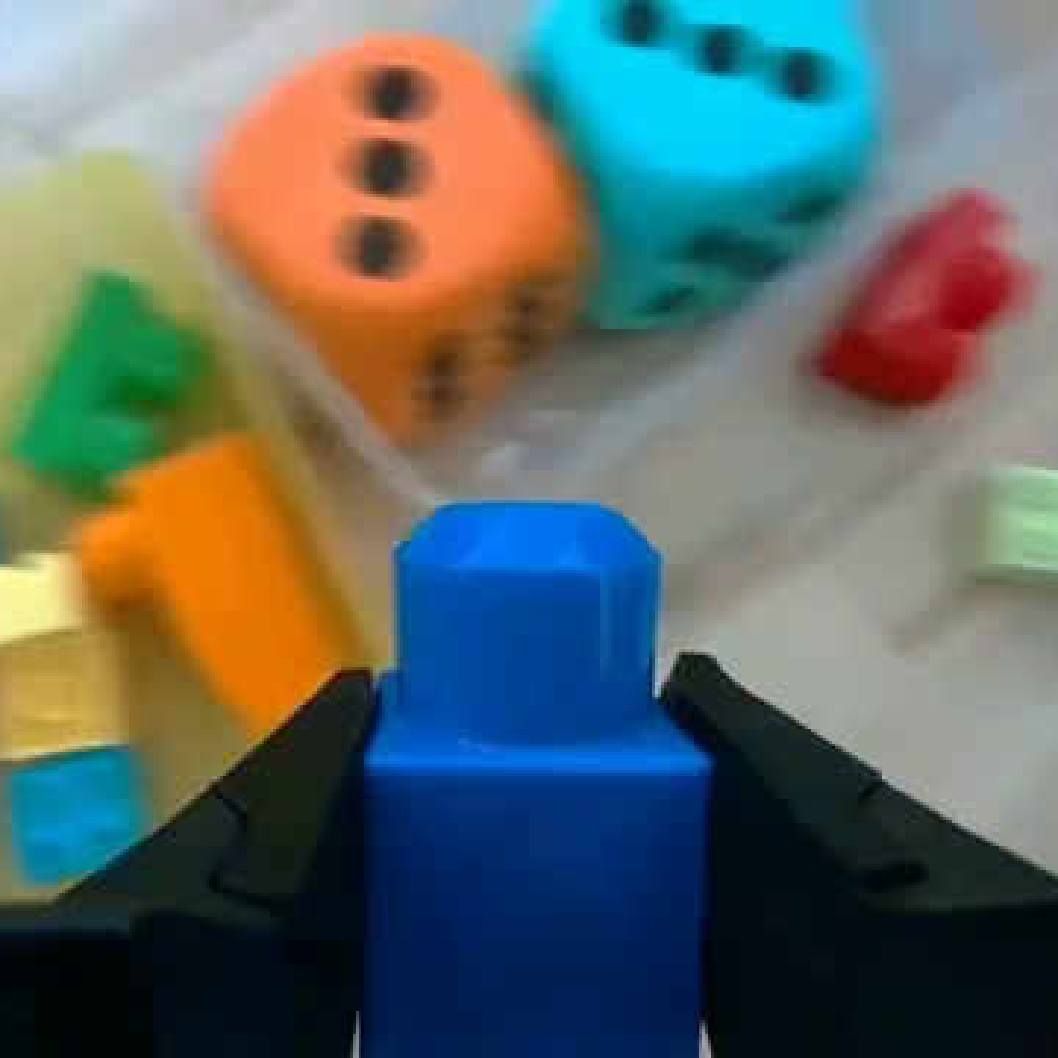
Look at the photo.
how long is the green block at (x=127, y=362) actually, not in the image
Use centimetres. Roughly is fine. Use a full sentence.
The overall length of the green block at (x=127, y=362) works out to 6 cm.
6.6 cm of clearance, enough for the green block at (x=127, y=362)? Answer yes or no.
yes
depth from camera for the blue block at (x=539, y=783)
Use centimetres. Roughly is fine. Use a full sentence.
The camera sees the blue block at (x=539, y=783) at a depth of 8 cm.
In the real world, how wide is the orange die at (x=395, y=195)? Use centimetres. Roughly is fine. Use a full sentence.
The true width of the orange die at (x=395, y=195) is 8 cm.
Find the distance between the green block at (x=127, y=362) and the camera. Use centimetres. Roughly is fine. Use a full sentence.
The camera sees the green block at (x=127, y=362) at a depth of 28 cm.
